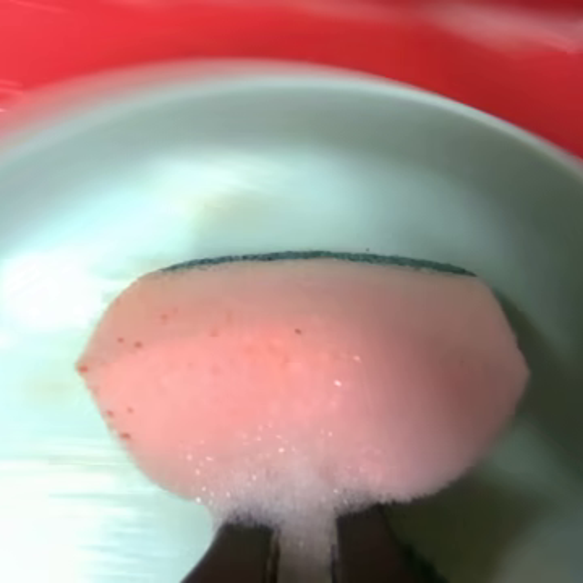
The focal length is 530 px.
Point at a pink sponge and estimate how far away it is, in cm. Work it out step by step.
Pixel: (305, 381)
Opposite edges: (300, 259), (307, 510)
Apparent size = √((307 - 300)² + (510 - 259)²) = 251 px
Real size ≈ 4.0 cm
Distance = focal length · real size / apparent size = 530 · 4.0 / 251 = 8.4 cm
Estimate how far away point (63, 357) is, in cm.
9.5
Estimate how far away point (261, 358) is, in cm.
8.4
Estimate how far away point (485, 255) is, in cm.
10.0
